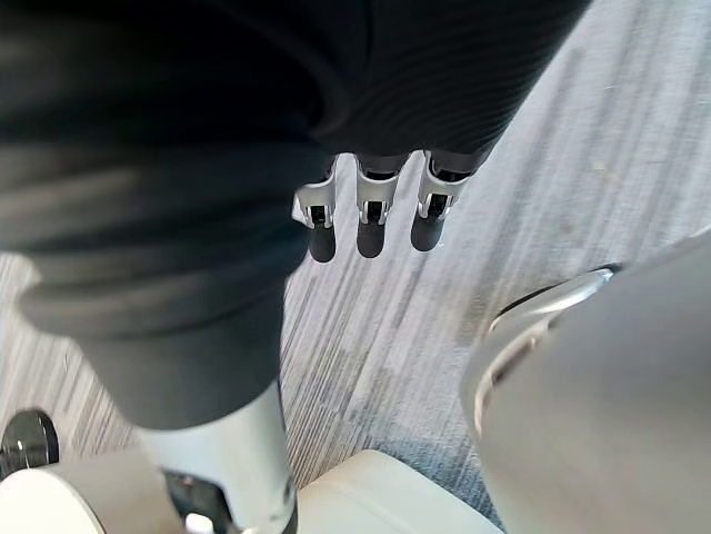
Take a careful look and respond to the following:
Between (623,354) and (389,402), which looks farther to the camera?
(389,402)

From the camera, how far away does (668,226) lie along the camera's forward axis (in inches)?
17.64

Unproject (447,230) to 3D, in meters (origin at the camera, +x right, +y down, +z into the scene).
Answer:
(0.170, -0.085, 0.572)

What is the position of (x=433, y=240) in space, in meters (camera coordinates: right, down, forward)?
(0.045, -0.021, 0.174)

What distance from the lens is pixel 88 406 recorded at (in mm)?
996

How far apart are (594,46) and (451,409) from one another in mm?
602

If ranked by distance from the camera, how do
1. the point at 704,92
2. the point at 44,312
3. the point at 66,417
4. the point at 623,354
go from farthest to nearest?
the point at 66,417, the point at 704,92, the point at 623,354, the point at 44,312

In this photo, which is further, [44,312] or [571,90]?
[571,90]

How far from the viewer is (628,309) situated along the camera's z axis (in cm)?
14.4

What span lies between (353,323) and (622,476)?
52.1cm

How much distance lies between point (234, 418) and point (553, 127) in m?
0.627

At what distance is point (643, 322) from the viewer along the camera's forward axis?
13.5cm

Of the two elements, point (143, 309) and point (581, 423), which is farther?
point (581, 423)

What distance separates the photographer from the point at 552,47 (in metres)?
0.062

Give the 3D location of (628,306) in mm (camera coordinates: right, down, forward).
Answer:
(121, 11, 145)

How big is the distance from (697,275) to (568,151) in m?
0.472

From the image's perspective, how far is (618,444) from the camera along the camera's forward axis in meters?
0.122

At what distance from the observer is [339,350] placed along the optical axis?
2.089ft

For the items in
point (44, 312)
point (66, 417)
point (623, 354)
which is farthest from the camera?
point (66, 417)

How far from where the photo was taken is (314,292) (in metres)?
0.676

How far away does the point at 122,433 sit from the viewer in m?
0.902

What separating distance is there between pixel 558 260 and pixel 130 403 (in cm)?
56.3

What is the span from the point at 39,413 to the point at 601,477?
1.546m
